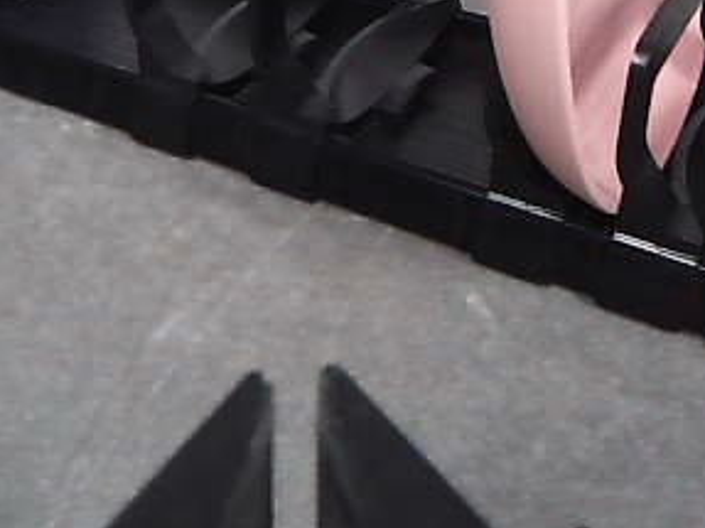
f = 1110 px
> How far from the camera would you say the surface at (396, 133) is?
approx. 37.5 cm
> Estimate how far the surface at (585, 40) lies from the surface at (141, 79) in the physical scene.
approx. 14.3 cm
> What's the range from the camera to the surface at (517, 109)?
approx. 27.1 cm
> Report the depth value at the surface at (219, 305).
approx. 31.1 cm
